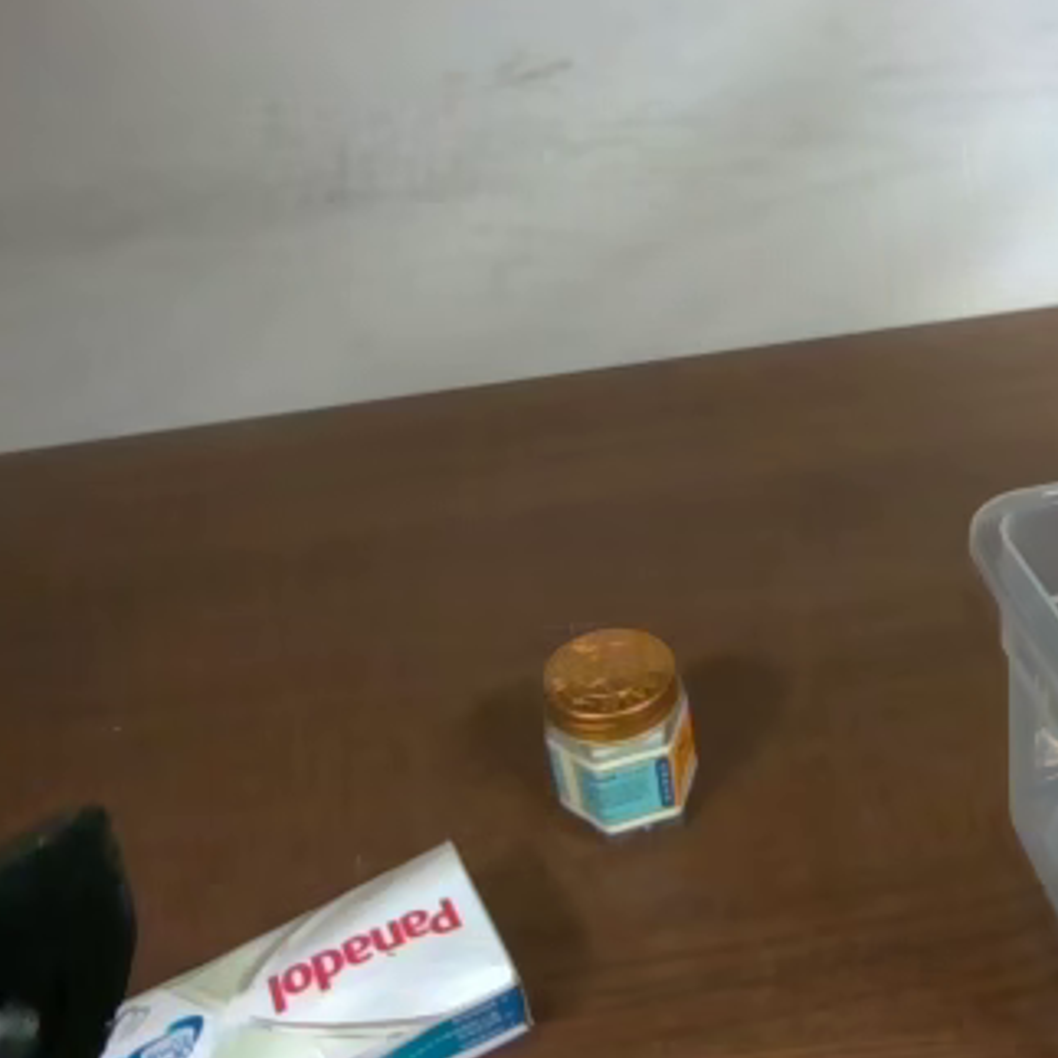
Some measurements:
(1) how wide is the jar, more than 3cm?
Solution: yep
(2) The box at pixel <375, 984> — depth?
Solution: approximately 25.9cm
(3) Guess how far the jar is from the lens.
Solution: approximately 30.7cm
